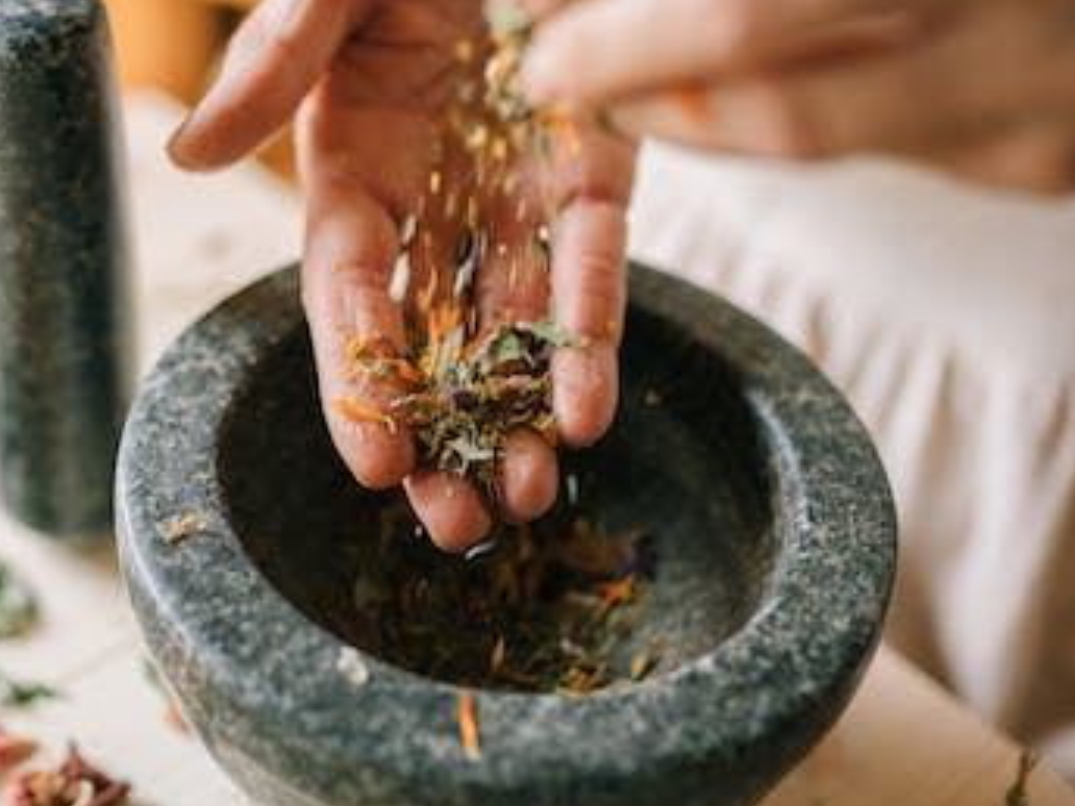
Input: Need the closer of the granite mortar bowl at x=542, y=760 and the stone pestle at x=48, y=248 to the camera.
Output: the granite mortar bowl
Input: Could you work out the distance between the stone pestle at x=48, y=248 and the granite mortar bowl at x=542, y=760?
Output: 0.186m
